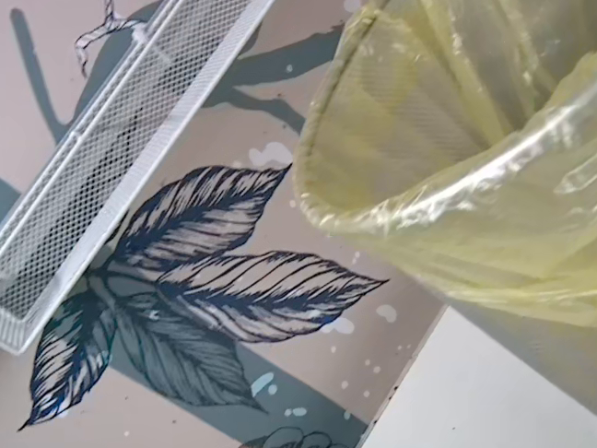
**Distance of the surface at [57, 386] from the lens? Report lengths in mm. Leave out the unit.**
593

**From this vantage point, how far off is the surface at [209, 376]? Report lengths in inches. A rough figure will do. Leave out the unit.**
25

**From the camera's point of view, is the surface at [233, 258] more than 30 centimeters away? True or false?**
true

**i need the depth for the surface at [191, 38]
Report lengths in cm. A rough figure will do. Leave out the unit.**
56

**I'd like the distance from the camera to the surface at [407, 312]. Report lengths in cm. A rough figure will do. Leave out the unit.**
71

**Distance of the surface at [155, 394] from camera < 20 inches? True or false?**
false

